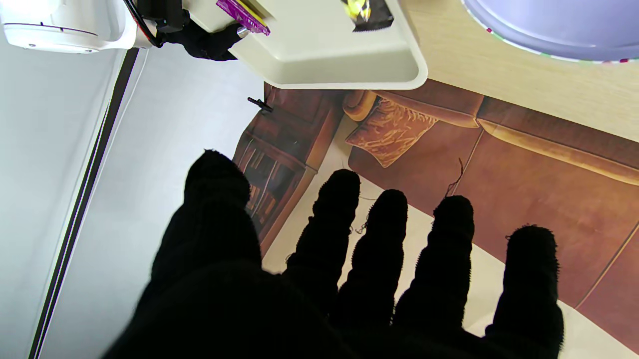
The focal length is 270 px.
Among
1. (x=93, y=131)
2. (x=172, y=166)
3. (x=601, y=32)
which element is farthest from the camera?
(x=172, y=166)

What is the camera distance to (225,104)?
1041mm

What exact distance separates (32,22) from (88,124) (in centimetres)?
66.0

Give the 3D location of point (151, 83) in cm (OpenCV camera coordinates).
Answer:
(-56.5, -31.2, 86.8)

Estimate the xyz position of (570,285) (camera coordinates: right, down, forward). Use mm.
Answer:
(499, 217, 552)

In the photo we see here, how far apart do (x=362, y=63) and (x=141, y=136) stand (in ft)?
2.81

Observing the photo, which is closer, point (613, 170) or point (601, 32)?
point (601, 32)

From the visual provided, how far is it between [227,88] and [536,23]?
1.00 meters

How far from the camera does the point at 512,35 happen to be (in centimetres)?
21.7

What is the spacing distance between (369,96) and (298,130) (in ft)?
0.86

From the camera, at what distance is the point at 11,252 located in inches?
30.86

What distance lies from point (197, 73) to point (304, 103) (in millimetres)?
391

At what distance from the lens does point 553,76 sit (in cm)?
37.3

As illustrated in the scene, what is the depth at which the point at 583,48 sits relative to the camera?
0.639 feet

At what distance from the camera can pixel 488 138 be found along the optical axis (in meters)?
0.71

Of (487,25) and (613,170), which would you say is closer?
(487,25)

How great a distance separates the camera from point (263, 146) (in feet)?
3.16

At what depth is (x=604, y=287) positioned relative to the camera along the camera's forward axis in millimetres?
516

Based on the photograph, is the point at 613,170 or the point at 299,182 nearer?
the point at 613,170

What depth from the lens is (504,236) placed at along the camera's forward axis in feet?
2.14

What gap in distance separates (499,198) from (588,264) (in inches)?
8.16

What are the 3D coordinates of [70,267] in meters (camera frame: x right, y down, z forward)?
(-0.886, 0.298, 0.928)

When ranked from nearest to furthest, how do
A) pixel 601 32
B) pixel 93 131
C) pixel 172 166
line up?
pixel 601 32 → pixel 93 131 → pixel 172 166
